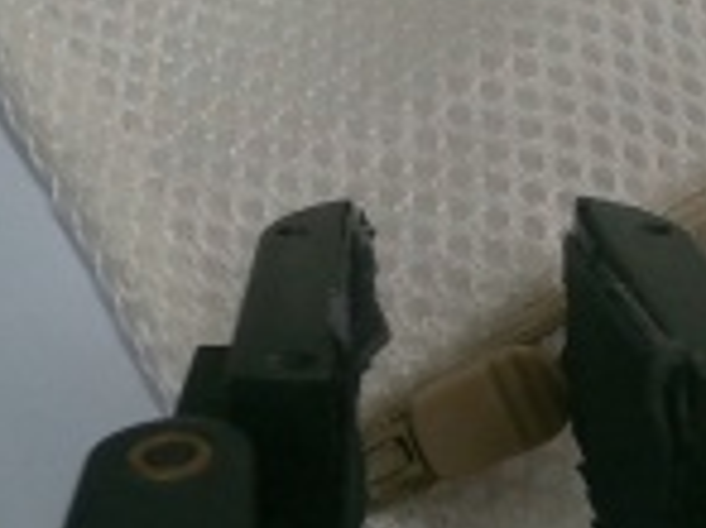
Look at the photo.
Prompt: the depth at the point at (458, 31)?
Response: The camera is 136 mm from the point at (458, 31).

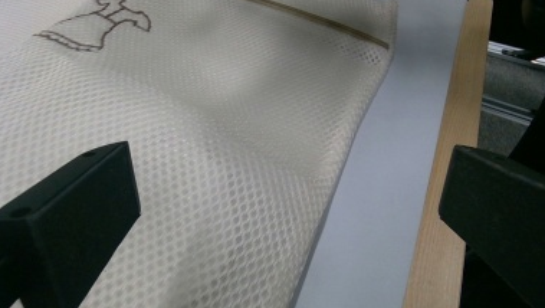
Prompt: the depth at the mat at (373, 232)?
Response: The camera is 167 mm from the mat at (373, 232).

